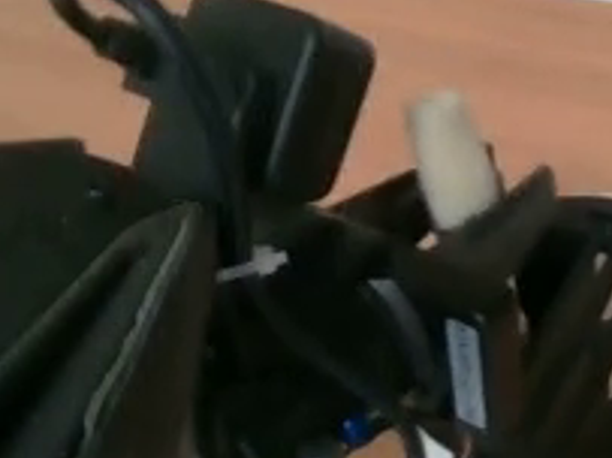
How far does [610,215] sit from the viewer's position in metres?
0.43

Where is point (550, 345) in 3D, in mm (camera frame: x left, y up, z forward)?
(-100, -48, 394)

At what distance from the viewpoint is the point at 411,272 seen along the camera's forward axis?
1.024ft

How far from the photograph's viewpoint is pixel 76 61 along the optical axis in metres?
1.05

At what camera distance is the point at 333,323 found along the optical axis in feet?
1.02

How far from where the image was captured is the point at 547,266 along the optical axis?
0.42 metres

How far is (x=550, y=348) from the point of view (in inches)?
15.50

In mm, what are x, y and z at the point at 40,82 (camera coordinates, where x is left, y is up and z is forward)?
(256, 145, 1064)

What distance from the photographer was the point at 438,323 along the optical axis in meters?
0.31

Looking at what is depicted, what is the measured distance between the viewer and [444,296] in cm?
31.0

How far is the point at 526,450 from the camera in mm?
367
